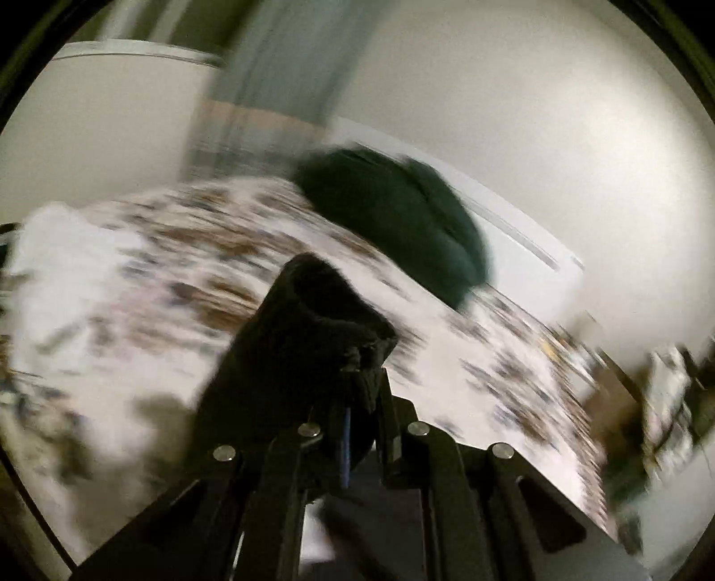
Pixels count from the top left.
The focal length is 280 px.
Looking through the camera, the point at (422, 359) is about 586 millimetres away.
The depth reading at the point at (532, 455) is 466 millimetres.
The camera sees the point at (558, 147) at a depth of 1122 millimetres.
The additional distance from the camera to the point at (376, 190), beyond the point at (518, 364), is 150 millimetres.
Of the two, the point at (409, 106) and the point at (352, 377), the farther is the point at (409, 106).
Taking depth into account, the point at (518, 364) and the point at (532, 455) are 374 millimetres apart.
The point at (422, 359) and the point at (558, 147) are 1584 millimetres apart.
